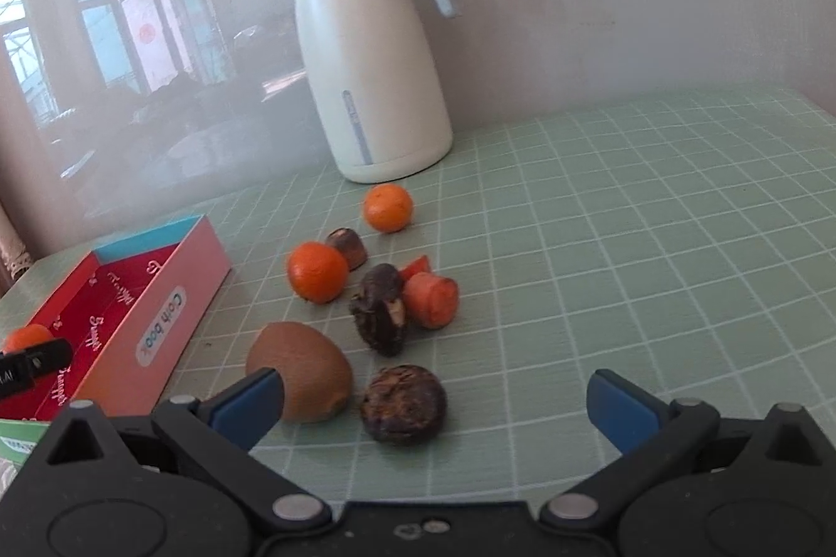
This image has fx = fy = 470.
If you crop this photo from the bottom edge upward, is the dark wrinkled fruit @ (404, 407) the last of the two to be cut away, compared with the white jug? No
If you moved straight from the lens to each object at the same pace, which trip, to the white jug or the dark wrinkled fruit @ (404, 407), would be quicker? The dark wrinkled fruit
